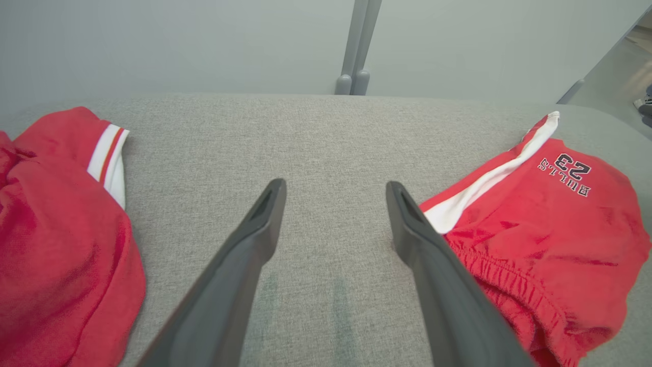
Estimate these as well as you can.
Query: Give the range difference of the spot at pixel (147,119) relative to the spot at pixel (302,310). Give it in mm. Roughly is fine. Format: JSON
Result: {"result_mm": 93}
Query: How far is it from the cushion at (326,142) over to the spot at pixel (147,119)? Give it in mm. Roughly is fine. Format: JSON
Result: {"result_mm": 189}
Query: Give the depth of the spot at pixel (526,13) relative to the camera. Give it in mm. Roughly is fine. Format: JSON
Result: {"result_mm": 603}
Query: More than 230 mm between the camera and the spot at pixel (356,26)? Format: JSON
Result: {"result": true}
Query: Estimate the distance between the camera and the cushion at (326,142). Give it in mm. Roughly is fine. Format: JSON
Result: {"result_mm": 262}
